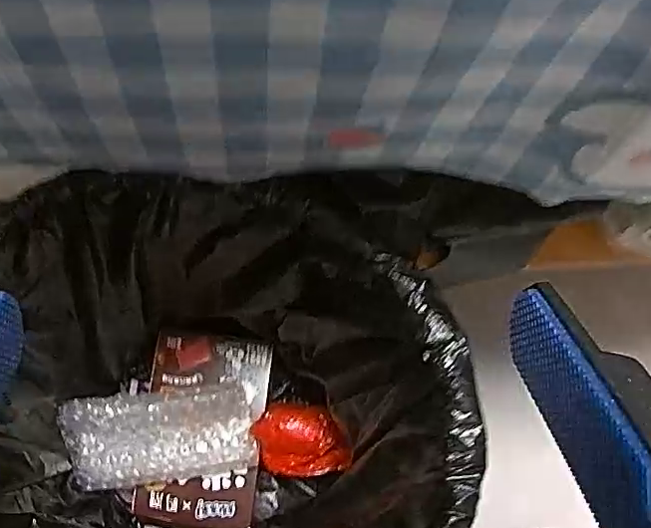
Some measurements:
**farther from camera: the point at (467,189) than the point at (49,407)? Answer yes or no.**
No.

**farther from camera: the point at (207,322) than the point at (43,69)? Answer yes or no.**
Yes.

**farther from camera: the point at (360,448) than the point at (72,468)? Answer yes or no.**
No.

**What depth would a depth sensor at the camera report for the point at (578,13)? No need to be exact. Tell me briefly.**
Approximately 6 in.

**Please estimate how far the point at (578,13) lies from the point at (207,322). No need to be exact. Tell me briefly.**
It's about 15 in.

